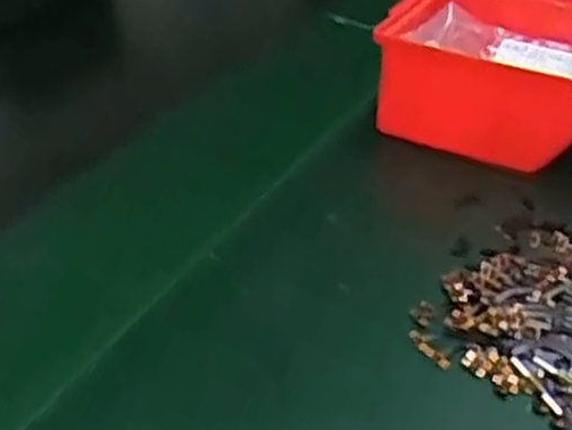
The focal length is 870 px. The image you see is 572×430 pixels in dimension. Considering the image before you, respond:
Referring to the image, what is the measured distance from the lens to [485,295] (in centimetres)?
39.5

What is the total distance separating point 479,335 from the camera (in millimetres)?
377

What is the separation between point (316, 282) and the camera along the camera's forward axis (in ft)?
1.361

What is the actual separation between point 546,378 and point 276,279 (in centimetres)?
12.9

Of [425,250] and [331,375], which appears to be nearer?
[331,375]

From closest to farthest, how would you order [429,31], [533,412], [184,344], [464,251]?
[533,412], [184,344], [464,251], [429,31]

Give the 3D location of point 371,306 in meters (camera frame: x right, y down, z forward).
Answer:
(0.039, 0.042, 0.400)

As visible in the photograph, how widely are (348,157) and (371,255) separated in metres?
0.098

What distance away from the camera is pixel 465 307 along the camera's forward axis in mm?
391

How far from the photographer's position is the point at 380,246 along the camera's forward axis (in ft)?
1.436

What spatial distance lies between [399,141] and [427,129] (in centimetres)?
2.1

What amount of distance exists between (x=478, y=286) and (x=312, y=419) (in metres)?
0.102

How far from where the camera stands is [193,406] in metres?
0.364

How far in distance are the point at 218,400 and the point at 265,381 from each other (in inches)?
0.85

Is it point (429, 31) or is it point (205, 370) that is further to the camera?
point (429, 31)

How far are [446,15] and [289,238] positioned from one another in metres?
0.180

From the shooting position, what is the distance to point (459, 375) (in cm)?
36.2

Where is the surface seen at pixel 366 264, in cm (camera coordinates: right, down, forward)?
(4.0, 2.4, 42.7)

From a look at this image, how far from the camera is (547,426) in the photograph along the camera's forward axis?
339mm

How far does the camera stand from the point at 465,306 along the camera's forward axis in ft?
1.285

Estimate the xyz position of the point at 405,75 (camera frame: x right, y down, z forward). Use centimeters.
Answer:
(6.6, -7.7, 47.9)

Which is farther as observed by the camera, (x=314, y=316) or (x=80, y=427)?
(x=314, y=316)

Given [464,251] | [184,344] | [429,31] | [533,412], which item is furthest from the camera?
[429,31]
